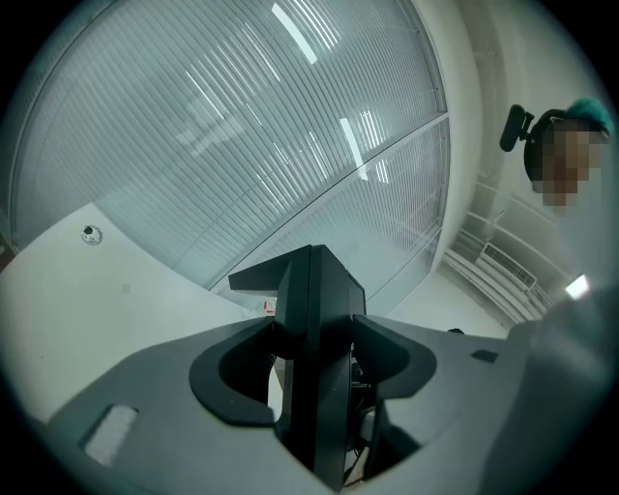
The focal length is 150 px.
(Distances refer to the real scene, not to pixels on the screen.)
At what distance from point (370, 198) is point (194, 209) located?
727mm

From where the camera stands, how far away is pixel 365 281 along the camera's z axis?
41.39 inches

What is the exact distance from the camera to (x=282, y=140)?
391 millimetres

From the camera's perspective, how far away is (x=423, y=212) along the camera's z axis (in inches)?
38.04

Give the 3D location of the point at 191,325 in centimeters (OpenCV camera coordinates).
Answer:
(-36.4, 24.1, 34.3)

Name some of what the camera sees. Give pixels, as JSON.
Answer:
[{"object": "black telephone", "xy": [316, 301]}]

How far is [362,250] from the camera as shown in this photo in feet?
2.76

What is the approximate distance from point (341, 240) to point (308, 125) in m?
0.52

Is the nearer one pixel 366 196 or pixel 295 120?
pixel 295 120

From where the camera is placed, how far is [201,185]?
35.6 cm

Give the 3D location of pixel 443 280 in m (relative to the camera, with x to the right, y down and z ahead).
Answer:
(2.284, 0.585, 1.967)

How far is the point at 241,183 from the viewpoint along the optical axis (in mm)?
409

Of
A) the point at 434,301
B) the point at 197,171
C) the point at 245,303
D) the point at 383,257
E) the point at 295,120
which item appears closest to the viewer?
the point at 197,171

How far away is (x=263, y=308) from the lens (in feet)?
1.82

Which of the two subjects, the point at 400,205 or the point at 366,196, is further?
the point at 400,205

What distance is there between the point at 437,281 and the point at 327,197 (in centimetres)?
267.6

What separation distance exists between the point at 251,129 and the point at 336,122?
0.945 ft

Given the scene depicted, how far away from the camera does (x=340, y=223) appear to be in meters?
0.67
